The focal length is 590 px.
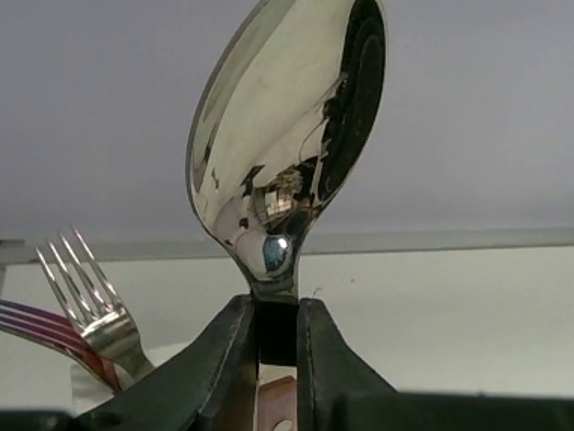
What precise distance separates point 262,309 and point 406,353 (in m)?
0.361

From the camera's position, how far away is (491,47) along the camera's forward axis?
0.434 m

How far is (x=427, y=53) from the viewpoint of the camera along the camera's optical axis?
430 millimetres

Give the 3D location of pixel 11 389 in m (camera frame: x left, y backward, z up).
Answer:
(0.192, -0.405, -0.121)

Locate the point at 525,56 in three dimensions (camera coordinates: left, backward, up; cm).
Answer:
(-17.9, -44.3, 11.9)

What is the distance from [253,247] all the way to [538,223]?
20.92 inches

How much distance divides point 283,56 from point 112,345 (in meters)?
0.191

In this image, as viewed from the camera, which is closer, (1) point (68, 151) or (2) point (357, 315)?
(1) point (68, 151)

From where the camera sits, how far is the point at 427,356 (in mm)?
463

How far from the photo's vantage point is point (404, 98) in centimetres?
45.7

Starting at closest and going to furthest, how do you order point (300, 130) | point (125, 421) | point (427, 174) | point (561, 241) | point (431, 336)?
point (125, 421) → point (300, 130) → point (431, 336) → point (427, 174) → point (561, 241)

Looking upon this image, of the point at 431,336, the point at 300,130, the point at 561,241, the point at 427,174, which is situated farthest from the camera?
the point at 561,241

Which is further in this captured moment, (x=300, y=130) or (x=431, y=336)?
(x=431, y=336)

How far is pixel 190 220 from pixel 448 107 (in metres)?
0.235

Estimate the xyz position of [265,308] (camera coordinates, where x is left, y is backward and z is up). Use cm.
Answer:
(0.5, -12.8, -2.0)

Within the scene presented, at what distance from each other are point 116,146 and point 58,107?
51 millimetres

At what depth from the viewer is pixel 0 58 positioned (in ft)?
1.264

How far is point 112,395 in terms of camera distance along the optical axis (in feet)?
0.899

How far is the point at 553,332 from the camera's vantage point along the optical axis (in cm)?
49.3

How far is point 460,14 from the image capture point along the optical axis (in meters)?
0.412

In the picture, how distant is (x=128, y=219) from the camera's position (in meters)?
0.505

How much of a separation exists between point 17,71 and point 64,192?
0.111 meters

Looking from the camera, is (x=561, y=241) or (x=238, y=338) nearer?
(x=238, y=338)
